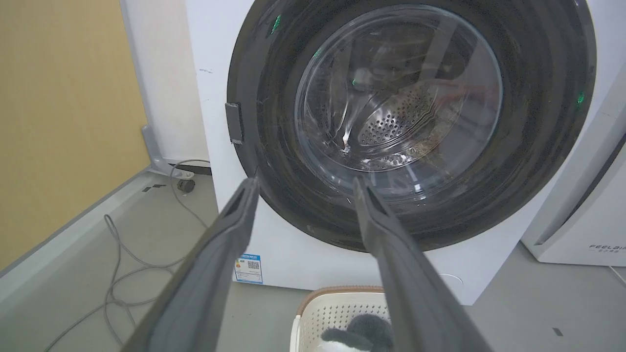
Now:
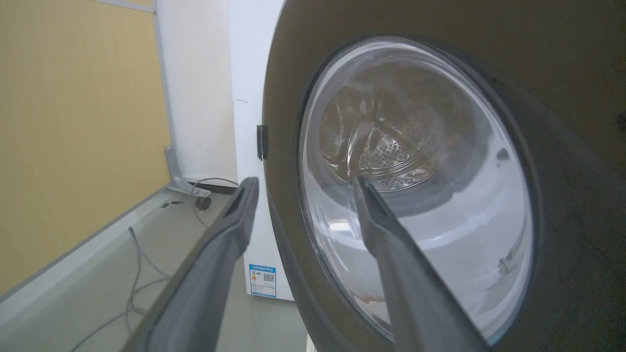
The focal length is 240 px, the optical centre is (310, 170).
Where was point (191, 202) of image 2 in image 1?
[172, 185]
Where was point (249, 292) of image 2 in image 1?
[234, 279]
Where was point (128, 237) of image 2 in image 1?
[105, 226]
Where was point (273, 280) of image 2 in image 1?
[258, 268]
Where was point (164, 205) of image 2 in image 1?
[145, 189]
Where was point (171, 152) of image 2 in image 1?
[149, 132]
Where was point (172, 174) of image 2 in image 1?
[151, 155]
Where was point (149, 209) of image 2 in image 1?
[128, 194]
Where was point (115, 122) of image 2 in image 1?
[79, 101]
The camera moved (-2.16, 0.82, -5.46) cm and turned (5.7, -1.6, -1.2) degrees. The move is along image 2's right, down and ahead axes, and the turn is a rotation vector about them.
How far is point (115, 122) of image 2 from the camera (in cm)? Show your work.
In image 1: (79, 101)
Lens distortion: too large to triangulate
Depth ≈ 78.6 cm
